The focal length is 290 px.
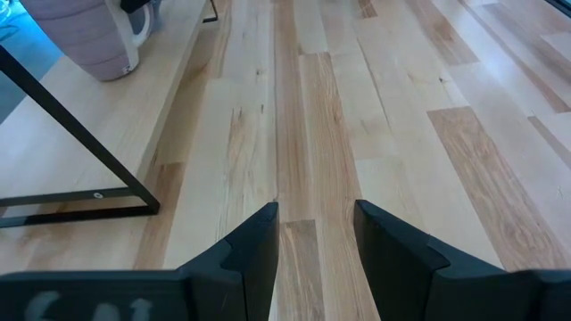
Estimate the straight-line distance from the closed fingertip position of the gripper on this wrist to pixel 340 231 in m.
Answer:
0.14

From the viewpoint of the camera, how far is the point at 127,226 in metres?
0.27

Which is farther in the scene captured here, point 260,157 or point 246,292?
point 260,157

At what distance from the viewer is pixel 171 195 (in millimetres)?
287

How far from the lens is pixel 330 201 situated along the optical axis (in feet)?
0.85

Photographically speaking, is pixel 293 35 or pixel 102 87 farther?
pixel 293 35

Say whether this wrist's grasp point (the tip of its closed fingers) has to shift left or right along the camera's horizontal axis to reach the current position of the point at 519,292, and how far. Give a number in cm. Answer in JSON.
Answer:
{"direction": "right", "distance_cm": 2.0}

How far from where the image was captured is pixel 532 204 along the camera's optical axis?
23.1 centimetres

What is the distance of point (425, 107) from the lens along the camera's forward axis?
0.32 metres

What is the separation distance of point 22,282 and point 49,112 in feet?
0.60

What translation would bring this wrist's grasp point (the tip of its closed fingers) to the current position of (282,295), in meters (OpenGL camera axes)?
(-0.015, -0.079, -0.105)

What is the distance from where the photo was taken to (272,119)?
337 millimetres

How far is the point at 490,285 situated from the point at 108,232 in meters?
0.31

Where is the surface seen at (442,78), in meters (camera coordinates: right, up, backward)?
(0.184, 0.102, -0.342)

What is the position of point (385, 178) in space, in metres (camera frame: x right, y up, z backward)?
(0.090, -0.014, -0.265)

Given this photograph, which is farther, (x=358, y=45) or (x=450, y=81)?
(x=358, y=45)

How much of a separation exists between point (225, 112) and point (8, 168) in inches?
8.63

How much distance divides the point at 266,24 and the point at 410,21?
22.9cm

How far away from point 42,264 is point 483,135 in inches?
16.92

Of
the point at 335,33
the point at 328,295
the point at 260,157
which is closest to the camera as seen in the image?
the point at 328,295

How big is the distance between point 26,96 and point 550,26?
26.74 inches

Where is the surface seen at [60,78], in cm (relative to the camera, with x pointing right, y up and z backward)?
(-29.7, 11.2, -37.3)

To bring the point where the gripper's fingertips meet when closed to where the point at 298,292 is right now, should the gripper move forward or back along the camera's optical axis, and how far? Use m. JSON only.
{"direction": "forward", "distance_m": 0.104}

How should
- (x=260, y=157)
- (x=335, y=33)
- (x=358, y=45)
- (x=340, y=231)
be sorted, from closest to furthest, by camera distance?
(x=340, y=231) → (x=260, y=157) → (x=358, y=45) → (x=335, y=33)

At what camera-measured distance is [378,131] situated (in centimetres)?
30.3

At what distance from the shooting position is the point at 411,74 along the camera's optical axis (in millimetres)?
353

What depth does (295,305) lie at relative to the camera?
209 mm
